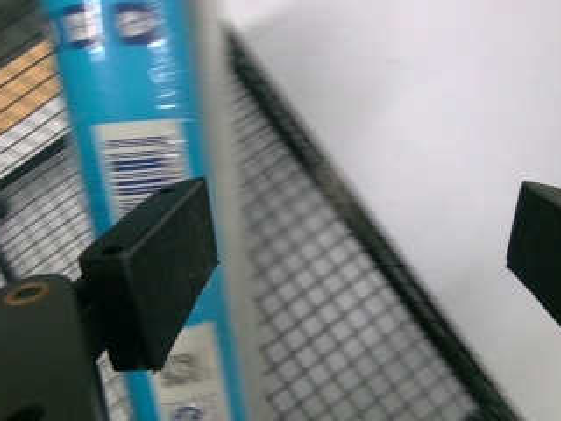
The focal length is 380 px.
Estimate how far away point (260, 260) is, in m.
0.240
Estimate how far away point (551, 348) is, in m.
0.227
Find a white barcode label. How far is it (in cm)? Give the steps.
Location: (141, 144)
Edges: (104, 173), (185, 157)
Size in the image = √((185 - 104)² + (173 - 157)²) = 83 px
Real size ≈ 2.6 cm
Distance from the camera = focal length × real size / size in the image = 380 × 2.6 / 83 = 11.9 cm
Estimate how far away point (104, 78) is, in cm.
11.6
